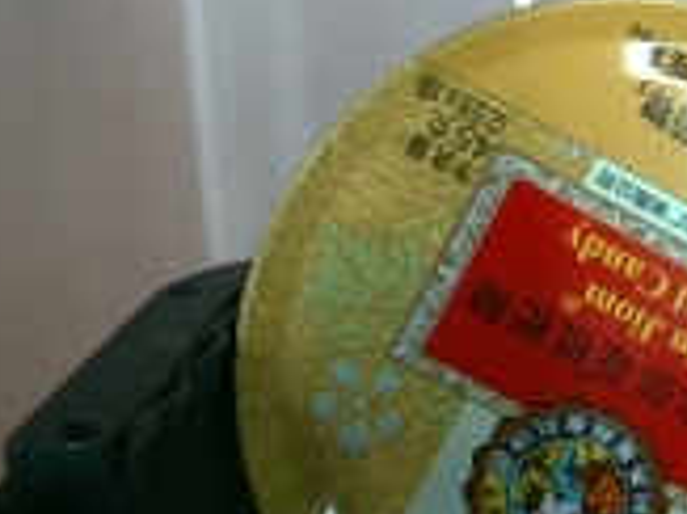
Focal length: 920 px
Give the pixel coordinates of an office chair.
office chair not found
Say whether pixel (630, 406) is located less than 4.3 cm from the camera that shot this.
no
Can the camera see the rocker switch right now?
no
